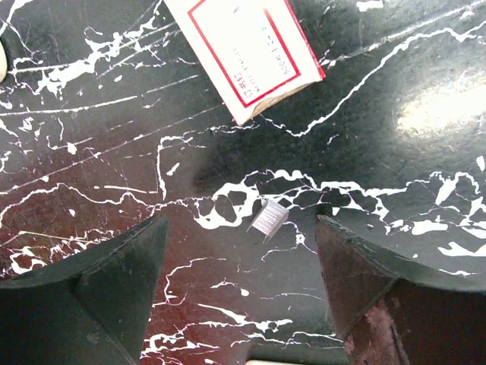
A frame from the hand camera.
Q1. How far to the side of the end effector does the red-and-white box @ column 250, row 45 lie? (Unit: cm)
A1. right by 0.4 centimeters

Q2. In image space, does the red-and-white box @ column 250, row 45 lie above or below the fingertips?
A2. above

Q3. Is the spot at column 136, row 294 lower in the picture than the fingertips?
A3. yes

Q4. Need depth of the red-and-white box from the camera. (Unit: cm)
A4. 11.2 centimeters

